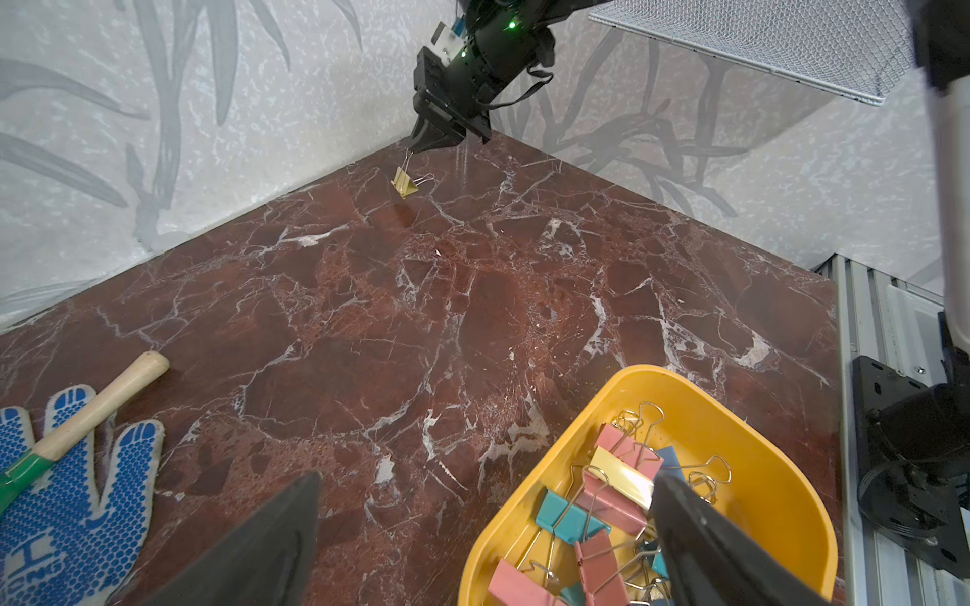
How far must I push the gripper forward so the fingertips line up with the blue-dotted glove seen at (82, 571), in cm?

5.9

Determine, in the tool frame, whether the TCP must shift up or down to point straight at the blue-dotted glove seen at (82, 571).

down

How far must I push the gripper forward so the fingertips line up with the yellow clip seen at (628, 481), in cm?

11.6

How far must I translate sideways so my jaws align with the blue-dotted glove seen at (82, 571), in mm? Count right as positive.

-257

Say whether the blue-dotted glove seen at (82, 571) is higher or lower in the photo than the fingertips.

lower

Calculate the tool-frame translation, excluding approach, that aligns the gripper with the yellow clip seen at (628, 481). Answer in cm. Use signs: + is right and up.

[11.4, -15.1]

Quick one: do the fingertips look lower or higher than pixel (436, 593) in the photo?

higher

